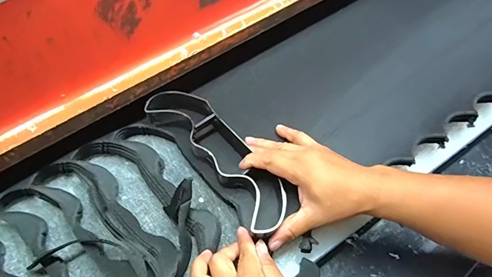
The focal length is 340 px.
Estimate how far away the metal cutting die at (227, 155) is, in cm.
41.4
